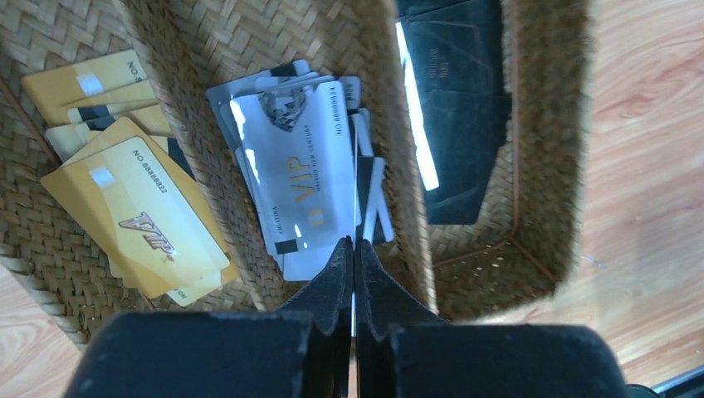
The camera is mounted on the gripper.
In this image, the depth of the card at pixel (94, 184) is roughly 17.4cm.
